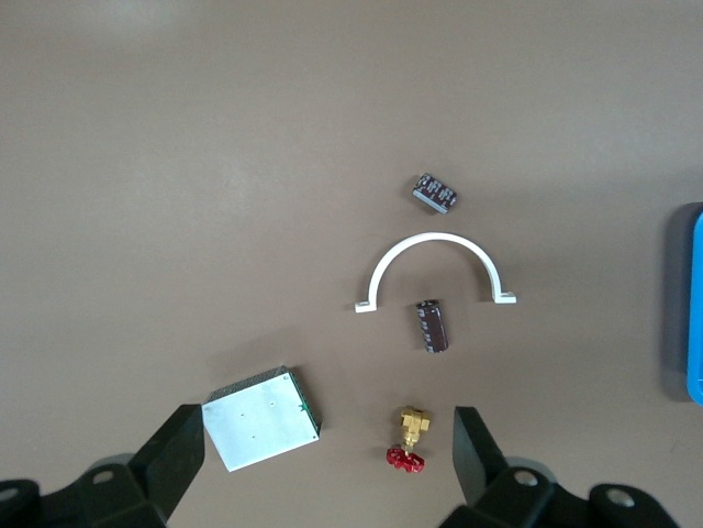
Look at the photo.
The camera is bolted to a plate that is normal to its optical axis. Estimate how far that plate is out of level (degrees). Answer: 9
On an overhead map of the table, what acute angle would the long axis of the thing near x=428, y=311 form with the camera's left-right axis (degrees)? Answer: 75
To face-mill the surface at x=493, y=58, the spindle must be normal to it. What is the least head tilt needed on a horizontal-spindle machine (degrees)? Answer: 90
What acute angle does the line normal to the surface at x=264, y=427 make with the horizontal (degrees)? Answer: 90
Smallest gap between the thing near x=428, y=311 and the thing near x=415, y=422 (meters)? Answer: 0.089
